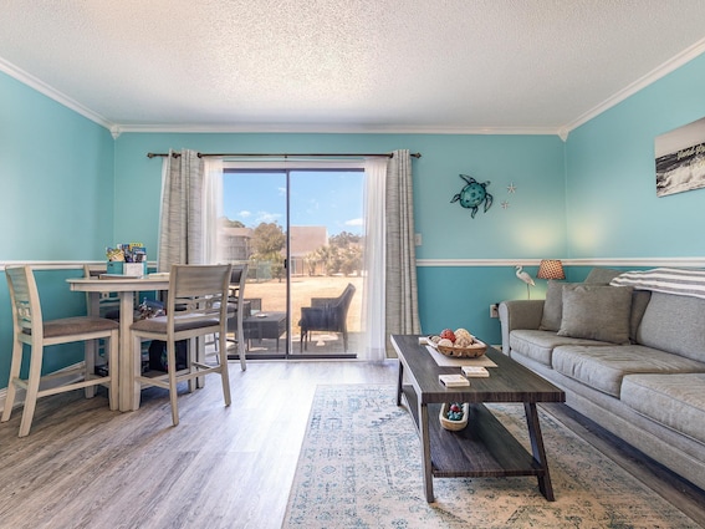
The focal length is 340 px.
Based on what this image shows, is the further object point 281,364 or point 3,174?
point 281,364

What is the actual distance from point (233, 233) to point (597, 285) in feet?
10.8

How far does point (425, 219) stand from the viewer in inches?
140

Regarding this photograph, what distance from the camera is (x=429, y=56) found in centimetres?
232

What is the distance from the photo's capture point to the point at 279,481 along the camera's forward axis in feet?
5.09

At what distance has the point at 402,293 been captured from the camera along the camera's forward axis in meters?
3.42

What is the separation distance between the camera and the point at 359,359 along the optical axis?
137 inches

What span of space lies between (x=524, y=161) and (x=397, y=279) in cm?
186

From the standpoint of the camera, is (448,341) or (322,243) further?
(322,243)

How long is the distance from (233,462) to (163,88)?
9.18ft

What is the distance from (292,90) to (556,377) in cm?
290

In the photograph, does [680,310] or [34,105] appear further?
[34,105]

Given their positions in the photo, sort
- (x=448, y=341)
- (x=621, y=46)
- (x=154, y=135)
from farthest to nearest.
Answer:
(x=154, y=135) > (x=621, y=46) > (x=448, y=341)

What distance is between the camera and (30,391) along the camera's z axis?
2016 mm

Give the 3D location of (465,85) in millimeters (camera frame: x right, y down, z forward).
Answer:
(908, -1435, 2712)

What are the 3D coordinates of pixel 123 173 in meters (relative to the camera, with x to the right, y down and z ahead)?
(-2.33, -0.93, 3.51)

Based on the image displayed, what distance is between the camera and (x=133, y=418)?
7.20 ft

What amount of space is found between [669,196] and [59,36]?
427cm

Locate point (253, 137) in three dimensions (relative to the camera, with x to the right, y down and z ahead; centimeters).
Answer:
(-103, -132, 355)

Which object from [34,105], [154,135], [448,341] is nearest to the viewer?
[448,341]

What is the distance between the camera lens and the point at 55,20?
202cm

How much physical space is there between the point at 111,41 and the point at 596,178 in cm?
400

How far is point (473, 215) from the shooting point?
11.7 feet
